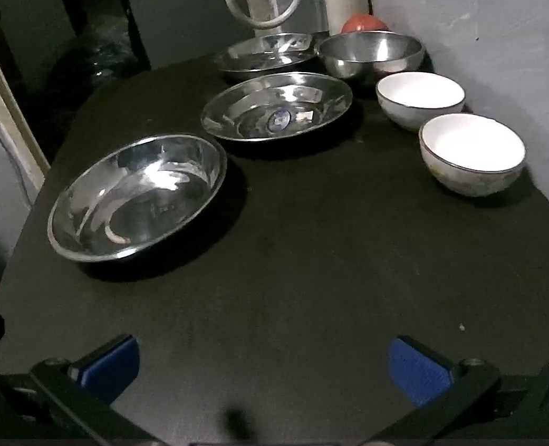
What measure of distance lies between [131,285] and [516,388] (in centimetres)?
25.9

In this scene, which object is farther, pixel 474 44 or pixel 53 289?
pixel 474 44

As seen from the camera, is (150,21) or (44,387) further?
(150,21)

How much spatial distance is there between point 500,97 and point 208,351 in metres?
0.324

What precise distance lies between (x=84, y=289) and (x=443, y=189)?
295mm

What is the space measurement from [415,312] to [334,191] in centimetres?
12.8

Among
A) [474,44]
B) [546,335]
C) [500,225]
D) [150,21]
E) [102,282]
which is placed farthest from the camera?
[150,21]

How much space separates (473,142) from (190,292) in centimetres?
25.2

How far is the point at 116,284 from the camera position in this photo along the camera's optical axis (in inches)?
10.90

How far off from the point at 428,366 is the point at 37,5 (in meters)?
2.194

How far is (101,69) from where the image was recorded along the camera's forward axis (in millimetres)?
1614

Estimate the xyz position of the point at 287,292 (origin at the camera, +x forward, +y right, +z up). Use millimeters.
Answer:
(247, 8, -44)

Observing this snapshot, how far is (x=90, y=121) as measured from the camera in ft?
1.771

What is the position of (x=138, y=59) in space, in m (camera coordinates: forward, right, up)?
(1.670, -0.637, 0.782)

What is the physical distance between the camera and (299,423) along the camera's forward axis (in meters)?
0.181

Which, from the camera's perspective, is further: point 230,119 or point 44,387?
point 230,119

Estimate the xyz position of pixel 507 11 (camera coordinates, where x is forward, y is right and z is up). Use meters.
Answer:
(0.248, 0.194, 0.178)

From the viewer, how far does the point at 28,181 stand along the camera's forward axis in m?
0.981

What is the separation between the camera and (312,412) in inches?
7.28

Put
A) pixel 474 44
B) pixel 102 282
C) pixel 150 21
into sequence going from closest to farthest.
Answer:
pixel 102 282 → pixel 474 44 → pixel 150 21

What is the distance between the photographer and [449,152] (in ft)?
0.963

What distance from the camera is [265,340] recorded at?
223mm

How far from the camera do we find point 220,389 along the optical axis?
8.00 inches
